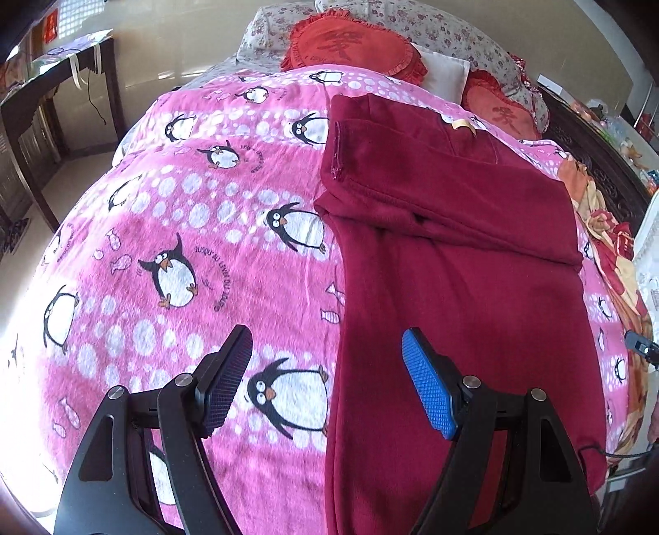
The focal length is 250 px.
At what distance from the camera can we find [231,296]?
0.167 meters

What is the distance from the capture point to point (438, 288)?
19.3 cm

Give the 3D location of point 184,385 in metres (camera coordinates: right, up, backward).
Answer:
(-0.046, -0.038, -0.067)

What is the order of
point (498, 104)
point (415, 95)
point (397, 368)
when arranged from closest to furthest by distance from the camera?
point (397, 368)
point (415, 95)
point (498, 104)

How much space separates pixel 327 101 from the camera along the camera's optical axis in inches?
10.85

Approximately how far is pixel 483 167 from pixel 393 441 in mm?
307

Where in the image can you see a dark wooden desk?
[37, 103]

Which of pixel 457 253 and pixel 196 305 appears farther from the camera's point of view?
pixel 457 253

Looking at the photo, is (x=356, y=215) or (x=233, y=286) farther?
(x=356, y=215)

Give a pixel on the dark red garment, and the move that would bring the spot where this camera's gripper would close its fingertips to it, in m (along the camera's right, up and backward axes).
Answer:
(453, 288), offset (0.108, 0.018, -0.065)

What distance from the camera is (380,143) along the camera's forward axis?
223mm

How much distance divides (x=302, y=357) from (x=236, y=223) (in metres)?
0.120

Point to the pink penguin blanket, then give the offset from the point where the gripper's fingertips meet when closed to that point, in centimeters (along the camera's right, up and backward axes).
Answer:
(185, 230), offset (-11.3, 6.6, -5.1)

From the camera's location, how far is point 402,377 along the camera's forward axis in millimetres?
151

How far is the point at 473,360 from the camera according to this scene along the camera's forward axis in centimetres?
16.2

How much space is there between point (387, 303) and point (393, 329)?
0.020m

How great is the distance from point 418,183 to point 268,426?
0.795 feet

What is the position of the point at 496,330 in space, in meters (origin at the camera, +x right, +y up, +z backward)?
(0.148, -0.053, -0.179)

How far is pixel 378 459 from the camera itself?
0.121 metres

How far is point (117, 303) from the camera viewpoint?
0.136 m
